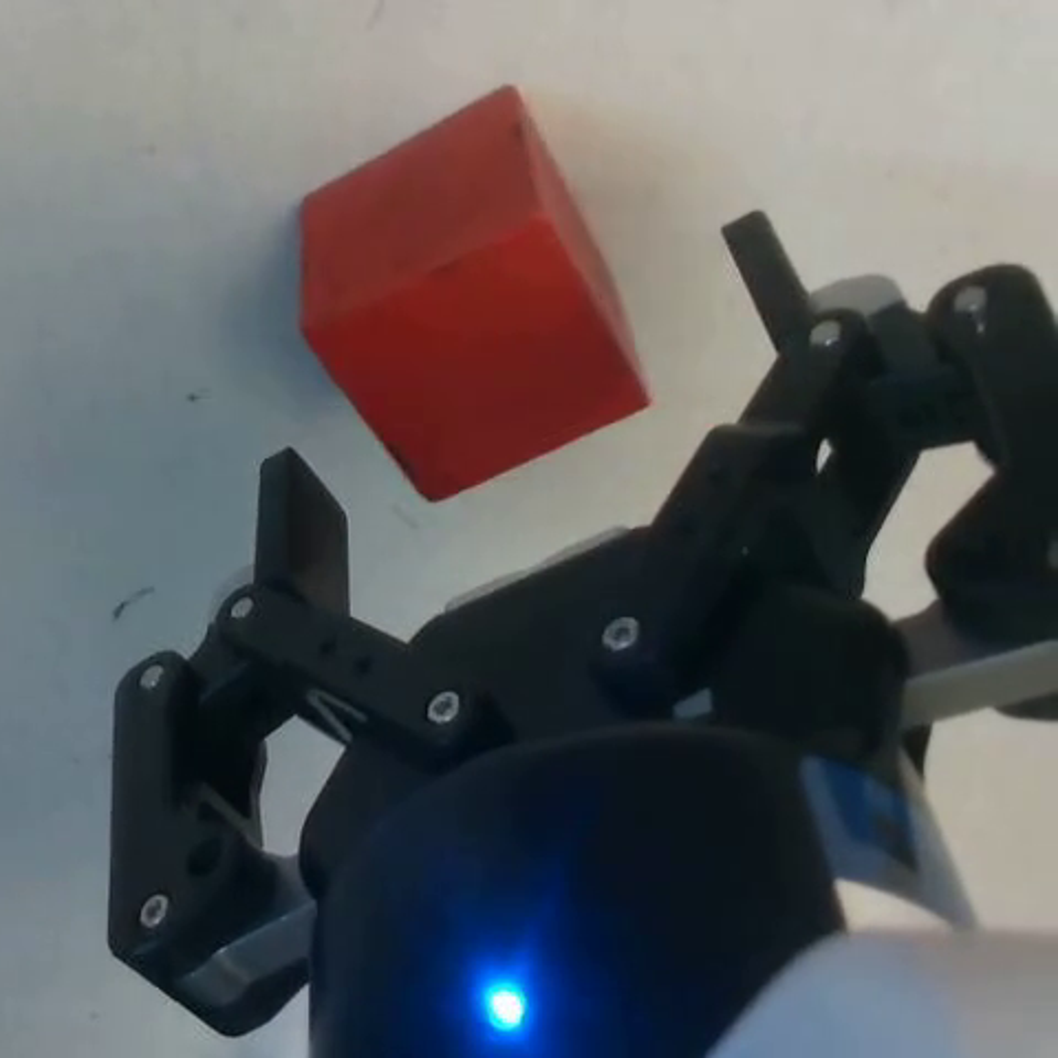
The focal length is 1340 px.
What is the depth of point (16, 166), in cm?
27.2
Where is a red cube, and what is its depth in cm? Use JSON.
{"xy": [470, 292], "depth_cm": 23.5}
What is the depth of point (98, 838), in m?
0.427
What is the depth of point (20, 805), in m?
0.415
